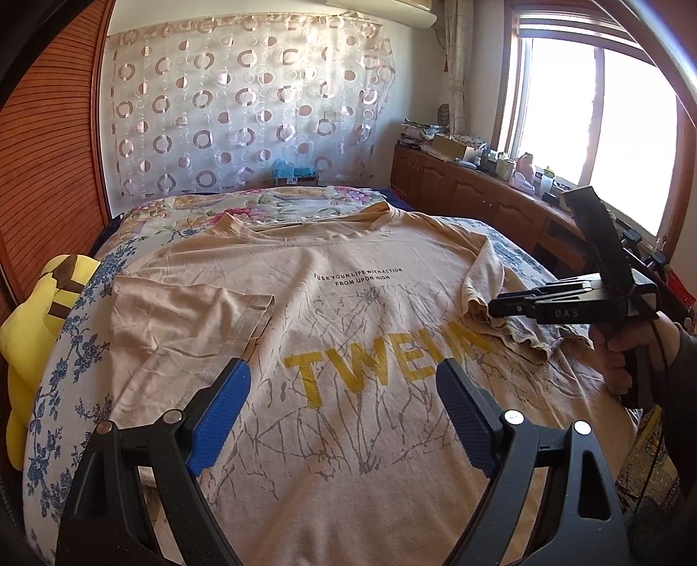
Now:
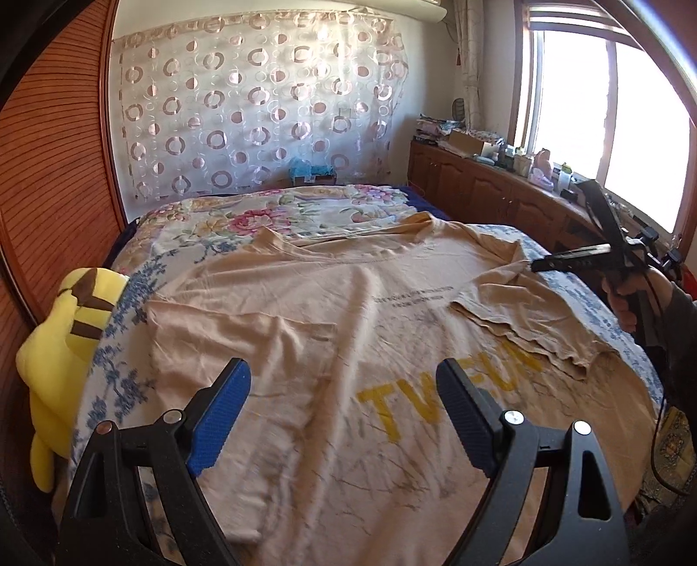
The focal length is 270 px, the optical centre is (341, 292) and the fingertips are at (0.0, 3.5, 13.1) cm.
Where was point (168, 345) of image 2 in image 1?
[124, 311]
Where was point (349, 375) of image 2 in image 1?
[276, 340]
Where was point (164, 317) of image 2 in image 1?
[126, 289]
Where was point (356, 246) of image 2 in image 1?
[310, 231]
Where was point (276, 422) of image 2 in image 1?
[202, 378]
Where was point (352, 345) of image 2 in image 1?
[284, 313]
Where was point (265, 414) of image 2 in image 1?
[194, 371]
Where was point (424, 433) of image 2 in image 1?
[346, 401]
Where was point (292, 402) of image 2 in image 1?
[220, 361]
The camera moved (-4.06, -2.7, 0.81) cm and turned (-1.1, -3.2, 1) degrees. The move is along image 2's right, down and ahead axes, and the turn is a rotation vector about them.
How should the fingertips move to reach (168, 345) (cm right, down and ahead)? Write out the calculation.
In image 1: (124, 311)
Lens distortion: too large to triangulate
Depth: about 18.6 cm
Right of the camera: about -14.3 cm
Down from the camera: about 4.4 cm
Offset = (right, down, depth) - fingertips = (-14.3, 4.4, 18.6) - (0.0, 3.5, 13.1) = (-14.3, 0.9, 5.5) cm
Would closing now pinch that exact spot? no
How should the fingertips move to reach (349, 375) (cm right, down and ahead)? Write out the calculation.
In image 1: (276, 340)
Lens distortion: small
With the camera's turn undone = (276, 340) rotated by (1.1, 3.2, -1) degrees = (293, 335)
Parallax in x = 293 - 349 = -56 px
Pixels from centre = 293 - 341 = -48 px
Depth = (focal length * move right - pixels from centre * move ahead) / parallax = (270 * (-4.06) - (-48) * 0.81) / (-56) = (-1096.2 - (-38.88)) / (-56) = -1057.32 / (-56) = 18.9 cm
Right of the camera: about 0.5 cm
Down from the camera: about 6.0 cm
Offset = (right, down, depth) - fingertips = (0.5, 6.0, 18.9) - (0.0, 3.5, 13.1) = (0.5, 2.5, 5.8) cm
Would closing now pinch that exact spot? no
